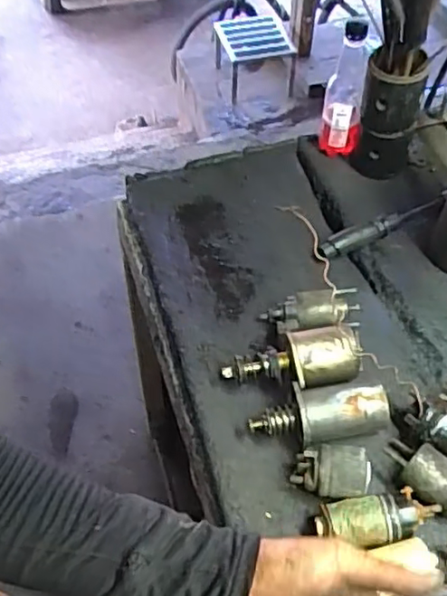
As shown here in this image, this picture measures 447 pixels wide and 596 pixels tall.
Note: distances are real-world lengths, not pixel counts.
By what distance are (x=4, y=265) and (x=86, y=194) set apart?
75.6 centimetres

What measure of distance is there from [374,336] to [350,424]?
16.7cm

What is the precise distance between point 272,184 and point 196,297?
0.251 metres

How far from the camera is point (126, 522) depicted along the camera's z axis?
1.336 feet

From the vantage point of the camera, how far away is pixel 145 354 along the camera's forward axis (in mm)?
1260

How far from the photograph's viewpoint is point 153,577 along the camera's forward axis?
0.392 meters

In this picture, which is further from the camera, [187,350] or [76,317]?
[76,317]

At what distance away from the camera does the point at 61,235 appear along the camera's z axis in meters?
2.117

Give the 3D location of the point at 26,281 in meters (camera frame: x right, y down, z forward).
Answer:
(-0.649, -0.052, 1.987)

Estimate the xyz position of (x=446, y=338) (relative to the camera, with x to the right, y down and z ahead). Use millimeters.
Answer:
(280, 52, 755)

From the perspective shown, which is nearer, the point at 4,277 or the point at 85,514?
the point at 85,514

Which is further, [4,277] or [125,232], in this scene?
[4,277]

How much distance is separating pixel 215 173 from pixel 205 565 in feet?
2.263

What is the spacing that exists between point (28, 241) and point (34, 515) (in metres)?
1.796

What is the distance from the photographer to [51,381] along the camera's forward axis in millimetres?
1699

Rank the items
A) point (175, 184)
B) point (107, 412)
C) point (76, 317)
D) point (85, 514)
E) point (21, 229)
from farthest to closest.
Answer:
point (21, 229)
point (76, 317)
point (107, 412)
point (175, 184)
point (85, 514)

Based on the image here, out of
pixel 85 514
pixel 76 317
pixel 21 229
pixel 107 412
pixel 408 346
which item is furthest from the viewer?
pixel 21 229

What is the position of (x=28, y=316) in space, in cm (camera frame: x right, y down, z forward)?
(-61.2, 5.8, 188.6)

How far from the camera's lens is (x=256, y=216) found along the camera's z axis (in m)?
0.926

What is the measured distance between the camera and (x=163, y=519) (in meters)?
0.421

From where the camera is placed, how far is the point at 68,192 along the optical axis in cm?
273.8

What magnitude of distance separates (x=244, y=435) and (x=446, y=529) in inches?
9.20

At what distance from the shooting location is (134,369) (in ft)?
5.621
